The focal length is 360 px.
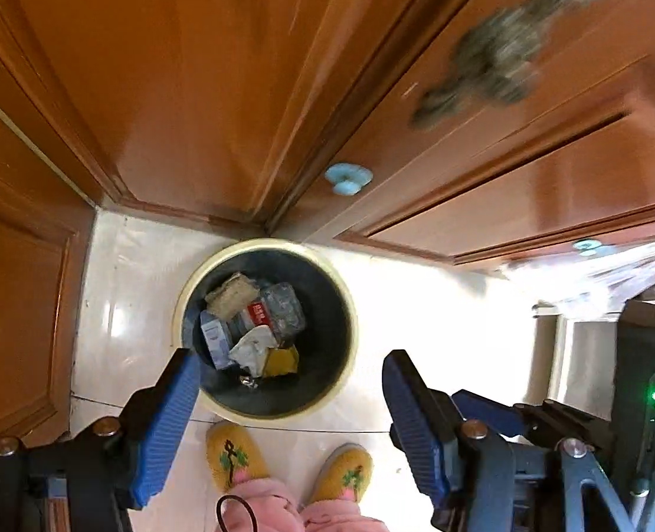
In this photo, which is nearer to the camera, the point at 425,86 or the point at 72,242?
the point at 425,86

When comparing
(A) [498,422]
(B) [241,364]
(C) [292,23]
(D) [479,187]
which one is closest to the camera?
(C) [292,23]

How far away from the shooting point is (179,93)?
212 mm

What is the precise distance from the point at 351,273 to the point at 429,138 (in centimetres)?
52.6

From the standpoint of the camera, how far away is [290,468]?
660 mm

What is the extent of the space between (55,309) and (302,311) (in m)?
0.417

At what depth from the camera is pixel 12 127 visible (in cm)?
23.9

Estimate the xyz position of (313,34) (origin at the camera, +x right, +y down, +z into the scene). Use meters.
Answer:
(-0.004, -0.112, 0.151)

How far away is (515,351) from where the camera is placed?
88.0cm

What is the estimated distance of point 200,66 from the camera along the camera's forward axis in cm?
18.3

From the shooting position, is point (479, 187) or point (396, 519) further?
point (396, 519)

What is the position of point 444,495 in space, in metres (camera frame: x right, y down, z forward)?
(0.027, 0.049, 0.065)

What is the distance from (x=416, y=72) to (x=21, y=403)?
0.547m

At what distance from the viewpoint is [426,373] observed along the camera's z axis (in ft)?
2.564

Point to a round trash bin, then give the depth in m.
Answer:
[193,291], 0.429 m

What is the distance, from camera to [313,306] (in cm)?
59.7

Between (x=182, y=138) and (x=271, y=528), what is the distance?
514mm

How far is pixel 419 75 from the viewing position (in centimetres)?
16.7
